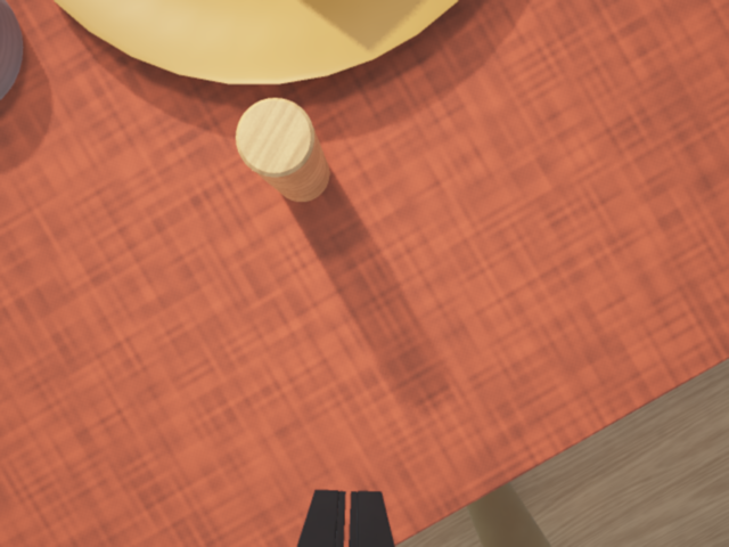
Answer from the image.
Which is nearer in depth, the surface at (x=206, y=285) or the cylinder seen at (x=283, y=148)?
The cylinder seen at (x=283, y=148) is the nearer one.
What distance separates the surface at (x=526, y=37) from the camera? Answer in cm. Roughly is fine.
Roughly 22 cm.
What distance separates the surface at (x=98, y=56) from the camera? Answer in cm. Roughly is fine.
The camera is 23 cm from the surface at (x=98, y=56).
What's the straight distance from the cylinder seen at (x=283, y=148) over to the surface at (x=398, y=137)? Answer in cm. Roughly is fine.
That's roughly 8 cm.
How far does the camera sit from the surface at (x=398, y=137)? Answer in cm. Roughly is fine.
Close to 23 cm.
